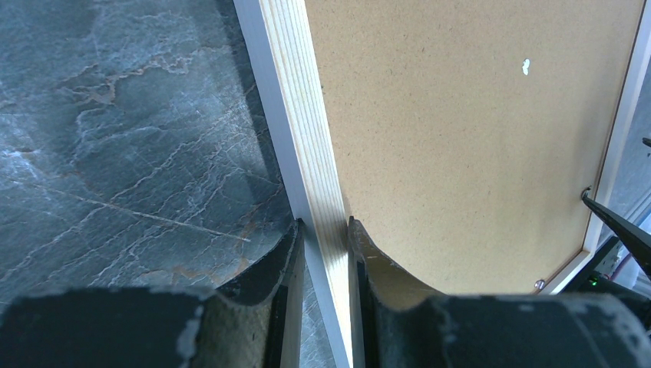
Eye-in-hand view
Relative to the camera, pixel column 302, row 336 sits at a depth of 4.9 centimeters.
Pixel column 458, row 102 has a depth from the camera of 17.8 centimeters.
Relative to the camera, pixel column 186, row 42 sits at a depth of 10.6 centimeters.
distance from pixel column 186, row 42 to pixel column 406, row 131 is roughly 10.3 centimeters
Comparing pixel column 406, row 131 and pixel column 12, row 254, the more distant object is pixel column 406, row 131.
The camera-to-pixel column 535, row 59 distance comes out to 20.8 centimeters.
